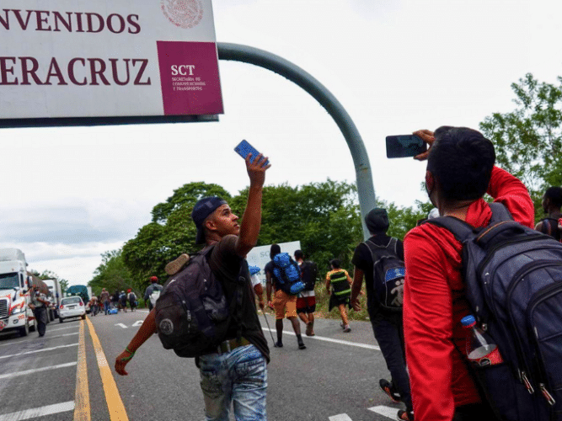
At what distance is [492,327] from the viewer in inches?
58.0

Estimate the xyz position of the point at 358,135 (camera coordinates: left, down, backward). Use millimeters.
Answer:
(-965, -925, -7106)

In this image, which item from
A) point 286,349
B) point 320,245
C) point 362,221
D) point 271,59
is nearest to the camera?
point 362,221

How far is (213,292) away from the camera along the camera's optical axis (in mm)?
2673

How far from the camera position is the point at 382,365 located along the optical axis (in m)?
7.30

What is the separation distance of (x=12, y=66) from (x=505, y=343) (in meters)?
7.45

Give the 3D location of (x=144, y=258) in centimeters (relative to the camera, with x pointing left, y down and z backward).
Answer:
(1304, 457, -5624)

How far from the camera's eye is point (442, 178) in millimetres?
1717

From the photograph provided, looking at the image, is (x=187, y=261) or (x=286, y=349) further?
(x=286, y=349)

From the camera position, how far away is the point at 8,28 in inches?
294

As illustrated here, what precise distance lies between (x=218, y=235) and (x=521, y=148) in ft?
86.6

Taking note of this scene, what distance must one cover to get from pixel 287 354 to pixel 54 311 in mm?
39704

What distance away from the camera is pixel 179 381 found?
7.85 meters

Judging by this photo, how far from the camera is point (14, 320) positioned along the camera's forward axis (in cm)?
2339

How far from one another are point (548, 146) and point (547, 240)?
27.1m

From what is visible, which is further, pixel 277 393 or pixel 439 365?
pixel 277 393

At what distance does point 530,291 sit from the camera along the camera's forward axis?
1.41 metres

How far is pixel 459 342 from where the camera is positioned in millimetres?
1637

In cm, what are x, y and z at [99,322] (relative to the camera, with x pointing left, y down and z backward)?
(895, 551, -2907)

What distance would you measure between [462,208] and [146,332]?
6.34ft

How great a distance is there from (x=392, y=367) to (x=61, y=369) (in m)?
7.76

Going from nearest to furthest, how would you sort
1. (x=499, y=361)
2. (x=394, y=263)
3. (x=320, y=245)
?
(x=499, y=361), (x=394, y=263), (x=320, y=245)
